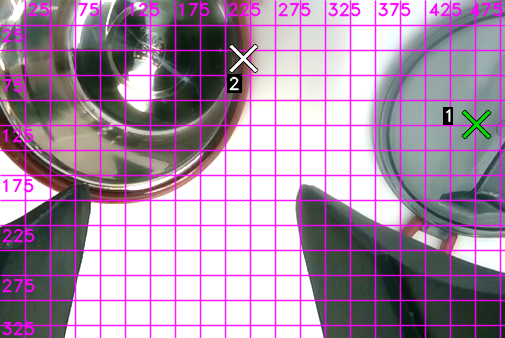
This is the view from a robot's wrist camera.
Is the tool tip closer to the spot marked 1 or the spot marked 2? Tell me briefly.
the spot marked 2

